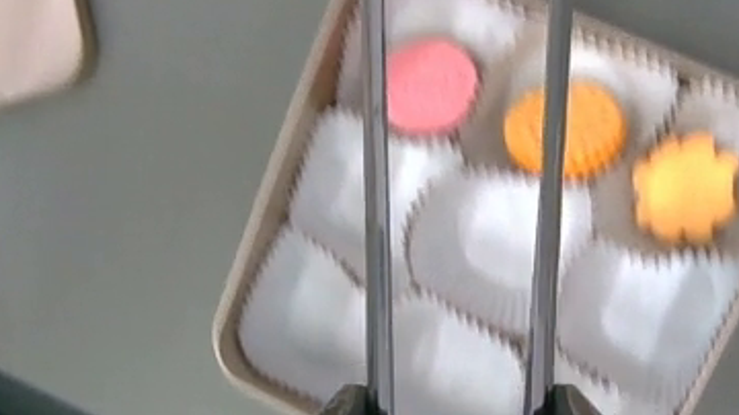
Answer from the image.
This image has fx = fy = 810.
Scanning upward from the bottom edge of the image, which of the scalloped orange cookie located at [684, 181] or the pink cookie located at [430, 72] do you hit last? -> The pink cookie
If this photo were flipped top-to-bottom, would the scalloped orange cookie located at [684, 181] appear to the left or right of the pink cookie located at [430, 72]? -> Right
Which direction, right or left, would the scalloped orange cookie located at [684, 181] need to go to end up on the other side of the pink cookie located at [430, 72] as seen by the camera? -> Left
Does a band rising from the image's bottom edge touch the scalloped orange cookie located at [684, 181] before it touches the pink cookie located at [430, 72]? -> Yes
